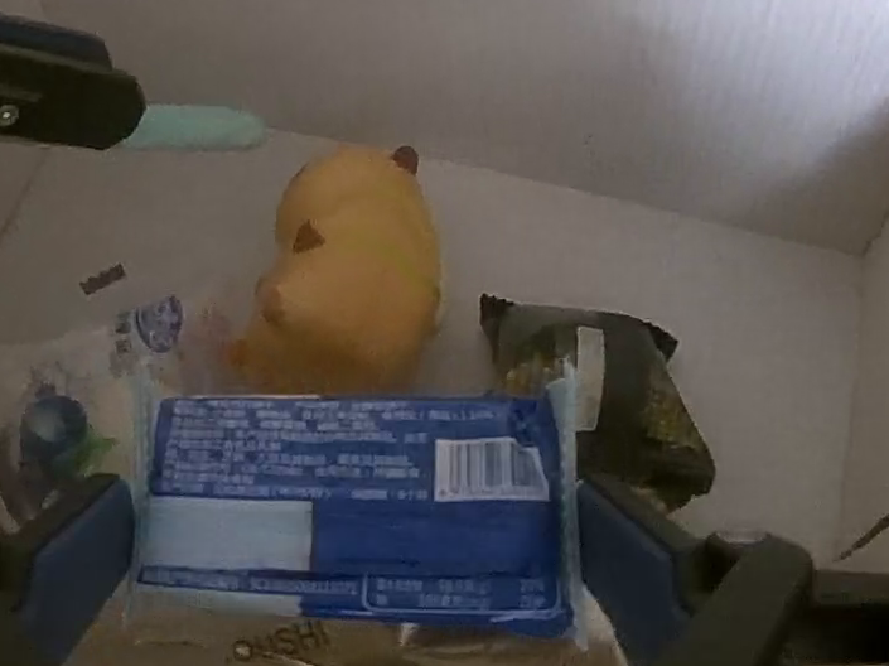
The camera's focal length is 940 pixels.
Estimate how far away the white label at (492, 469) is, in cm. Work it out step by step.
True size: about 1.7 cm
Edges: (435, 469), (542, 469)
Size in the image = 542 - 435 = 107 px
Depth = focal length * true size / size in the image = 940 * 1.7 / 107 = 14.9 cm
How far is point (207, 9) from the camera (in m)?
0.277
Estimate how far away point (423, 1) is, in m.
0.250
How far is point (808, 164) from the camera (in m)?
0.246
